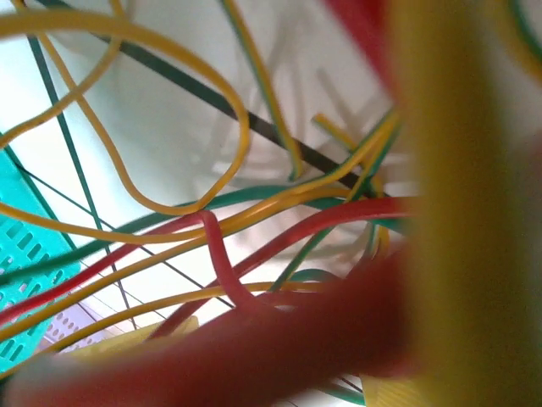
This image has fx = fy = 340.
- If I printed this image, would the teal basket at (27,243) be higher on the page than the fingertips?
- yes
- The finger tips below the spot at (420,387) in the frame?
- no
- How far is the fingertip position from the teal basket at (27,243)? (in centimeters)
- 14.0 centimetres
